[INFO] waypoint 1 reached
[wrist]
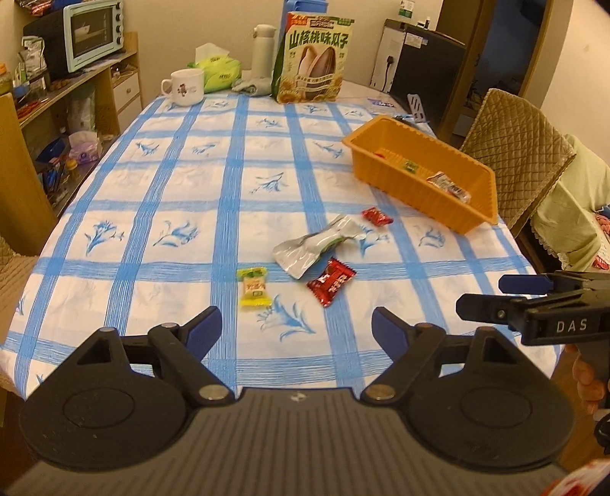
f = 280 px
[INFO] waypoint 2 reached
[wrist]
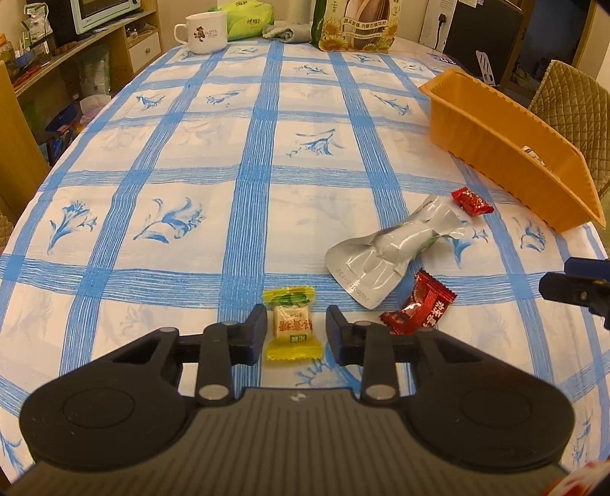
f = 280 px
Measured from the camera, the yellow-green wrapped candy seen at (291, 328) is 160 mm away.
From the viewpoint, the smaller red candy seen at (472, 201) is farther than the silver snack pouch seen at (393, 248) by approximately 45 mm.
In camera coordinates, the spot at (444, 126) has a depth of 275 mm.
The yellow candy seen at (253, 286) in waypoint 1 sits 291 mm from the camera.
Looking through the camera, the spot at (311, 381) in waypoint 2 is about 153 mm away.
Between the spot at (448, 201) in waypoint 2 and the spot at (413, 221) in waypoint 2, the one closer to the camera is the spot at (413, 221) in waypoint 2.
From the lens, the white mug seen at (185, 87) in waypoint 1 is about 570 mm away.
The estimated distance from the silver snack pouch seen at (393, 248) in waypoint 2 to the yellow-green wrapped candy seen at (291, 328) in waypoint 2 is 86 mm.
